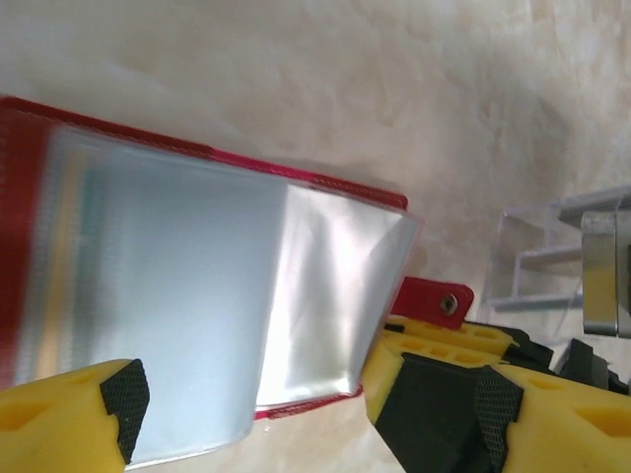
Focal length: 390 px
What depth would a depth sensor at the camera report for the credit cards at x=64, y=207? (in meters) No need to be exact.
0.10 m.
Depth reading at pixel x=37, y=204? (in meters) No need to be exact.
0.10 m.
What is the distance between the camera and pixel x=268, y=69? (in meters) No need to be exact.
0.14 m.
